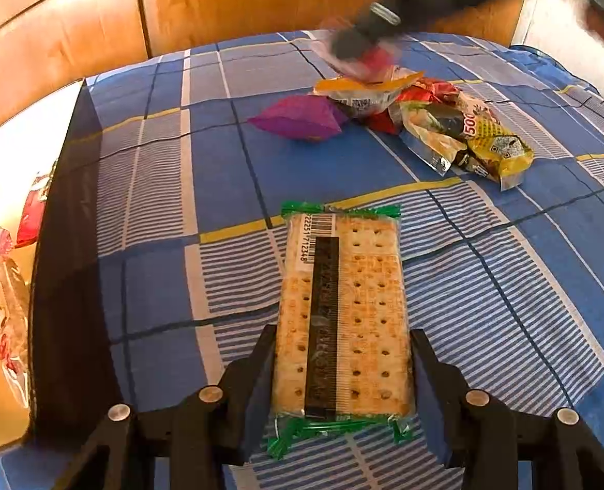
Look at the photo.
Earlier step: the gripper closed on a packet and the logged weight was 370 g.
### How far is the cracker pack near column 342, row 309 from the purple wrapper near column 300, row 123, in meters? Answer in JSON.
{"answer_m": 0.124}

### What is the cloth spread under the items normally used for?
Covering a table or bed

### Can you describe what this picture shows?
A clear pack of crackers with green ends sits between two black gripper fingers on a blue plaid cloth, with colourful snack packets behind it and an open box at the left.

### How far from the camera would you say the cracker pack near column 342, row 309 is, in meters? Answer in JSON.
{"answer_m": 0.112}

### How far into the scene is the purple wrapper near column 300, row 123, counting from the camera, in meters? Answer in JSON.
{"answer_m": 0.186}

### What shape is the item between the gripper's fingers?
It is a flat rectangle.

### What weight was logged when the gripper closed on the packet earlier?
370 g

